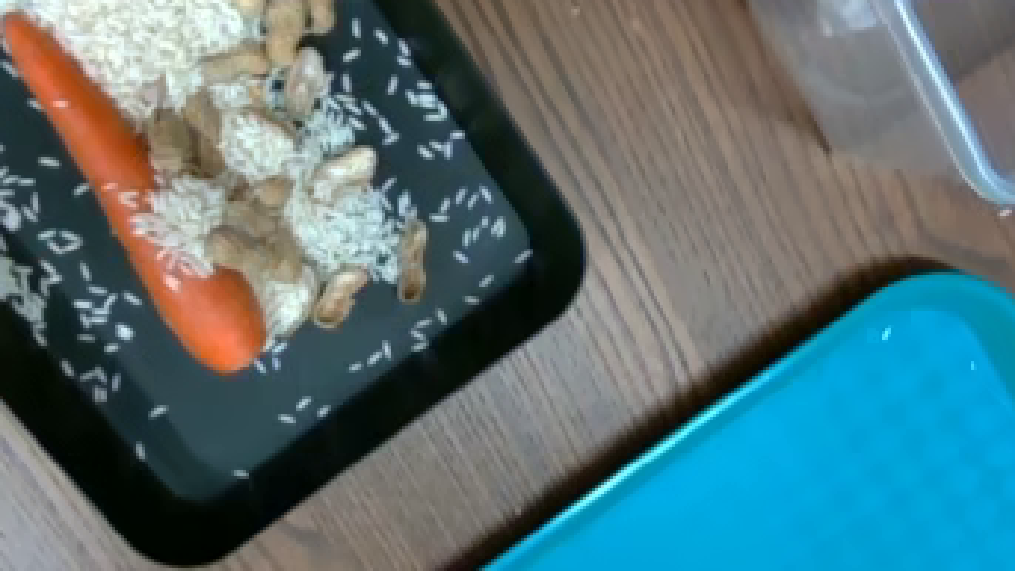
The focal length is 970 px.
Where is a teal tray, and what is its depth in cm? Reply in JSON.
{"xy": [868, 560], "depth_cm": 39.9}
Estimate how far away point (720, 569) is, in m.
0.395
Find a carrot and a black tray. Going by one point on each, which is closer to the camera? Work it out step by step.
Carrot: pixel (208, 303), depth ≈ 32.3 cm
Black tray: pixel (196, 451), depth ≈ 36.3 cm
Depths: 32.3 < 36.3
Closer to the camera: carrot
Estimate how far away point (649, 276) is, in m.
0.362
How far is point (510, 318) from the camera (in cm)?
34.9
